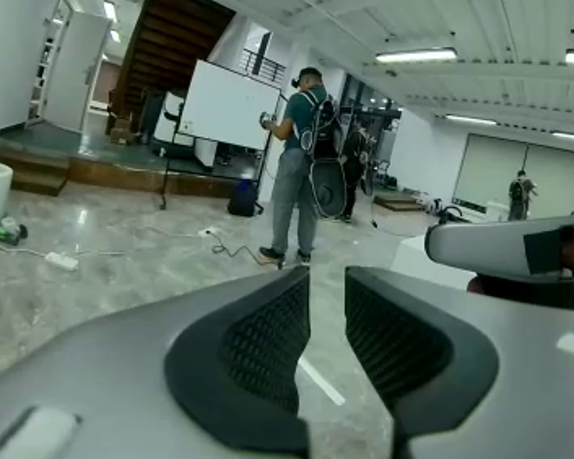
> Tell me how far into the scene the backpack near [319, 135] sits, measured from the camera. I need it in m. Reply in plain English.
Close to 1.71 m.
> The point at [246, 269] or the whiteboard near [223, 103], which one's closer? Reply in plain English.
Looks like the point at [246, 269].
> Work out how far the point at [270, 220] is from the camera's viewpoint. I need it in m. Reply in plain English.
Looks like 3.06 m.
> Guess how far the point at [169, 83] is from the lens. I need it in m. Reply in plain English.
3.53 m from the camera.
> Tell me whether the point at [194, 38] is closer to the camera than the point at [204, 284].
no
